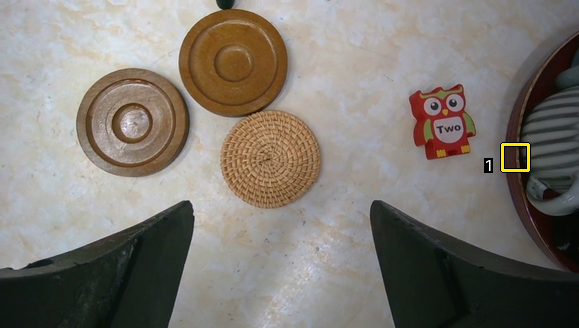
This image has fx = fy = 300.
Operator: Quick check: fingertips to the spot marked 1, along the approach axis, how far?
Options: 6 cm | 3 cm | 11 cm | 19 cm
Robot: 11 cm
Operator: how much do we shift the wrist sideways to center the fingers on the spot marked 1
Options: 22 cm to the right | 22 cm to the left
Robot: 22 cm to the right
